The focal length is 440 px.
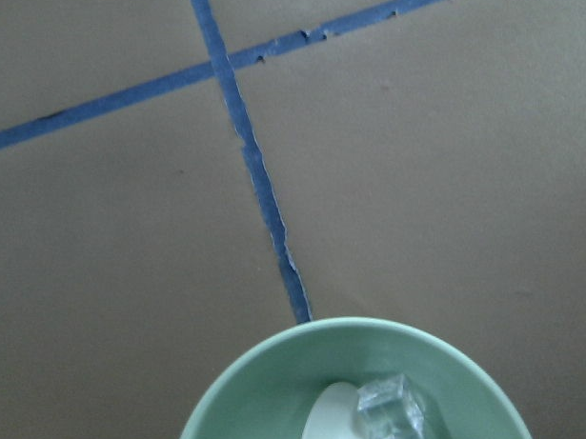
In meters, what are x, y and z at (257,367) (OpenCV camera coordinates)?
(-0.013, 0.056, 0.168)

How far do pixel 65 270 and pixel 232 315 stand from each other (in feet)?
0.29

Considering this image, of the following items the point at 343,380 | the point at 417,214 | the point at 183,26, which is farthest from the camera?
the point at 183,26

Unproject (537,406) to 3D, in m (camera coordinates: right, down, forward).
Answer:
(0.117, 0.089, 0.208)

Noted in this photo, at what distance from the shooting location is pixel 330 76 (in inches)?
9.34

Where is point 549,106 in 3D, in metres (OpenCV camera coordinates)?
(0.135, -0.060, 0.231)

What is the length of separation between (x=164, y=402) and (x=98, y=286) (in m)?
0.07

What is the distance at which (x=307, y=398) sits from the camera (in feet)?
0.66

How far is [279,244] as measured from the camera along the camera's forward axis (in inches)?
8.84

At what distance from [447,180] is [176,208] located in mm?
141

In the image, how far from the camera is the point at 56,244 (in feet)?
0.75

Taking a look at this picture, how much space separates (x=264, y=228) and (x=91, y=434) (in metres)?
0.13

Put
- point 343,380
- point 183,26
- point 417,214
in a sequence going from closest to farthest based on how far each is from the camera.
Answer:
point 343,380
point 417,214
point 183,26

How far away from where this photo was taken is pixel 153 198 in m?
0.23

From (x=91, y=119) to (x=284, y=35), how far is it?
0.11 meters

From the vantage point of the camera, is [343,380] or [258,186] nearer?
[343,380]

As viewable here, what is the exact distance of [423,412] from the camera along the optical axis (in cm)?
19.6

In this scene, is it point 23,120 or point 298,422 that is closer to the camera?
point 298,422

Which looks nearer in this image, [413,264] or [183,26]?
[413,264]

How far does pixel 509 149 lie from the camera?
22.8 centimetres

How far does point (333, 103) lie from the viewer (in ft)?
0.77

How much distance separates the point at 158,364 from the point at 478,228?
174 millimetres

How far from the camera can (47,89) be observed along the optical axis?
242 mm
